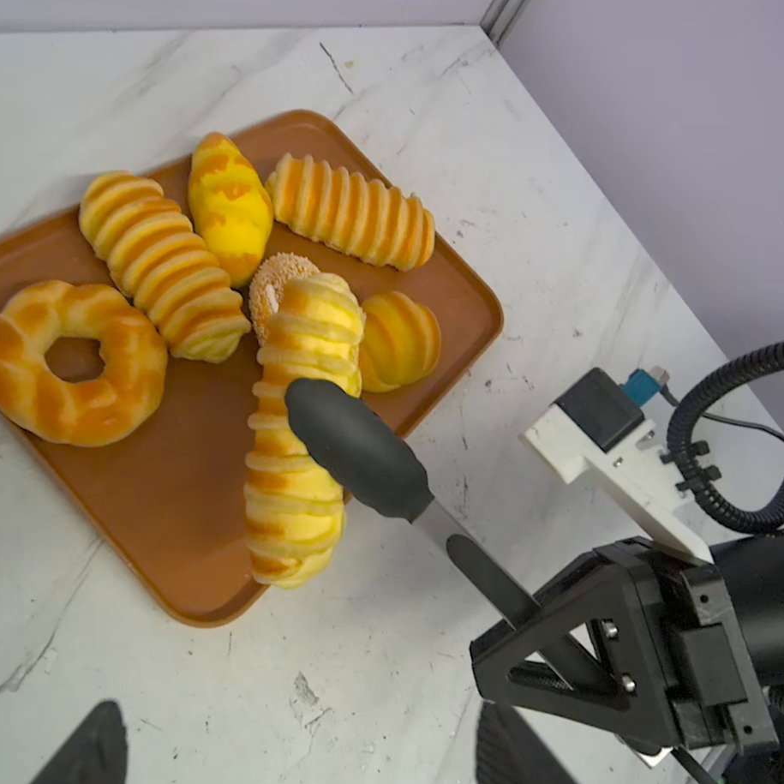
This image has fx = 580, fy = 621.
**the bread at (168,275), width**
6.2 centimeters

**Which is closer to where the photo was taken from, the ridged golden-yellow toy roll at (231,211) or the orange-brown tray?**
The orange-brown tray

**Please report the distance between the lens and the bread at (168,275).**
37.4 centimeters

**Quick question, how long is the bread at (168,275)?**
14.5 centimeters

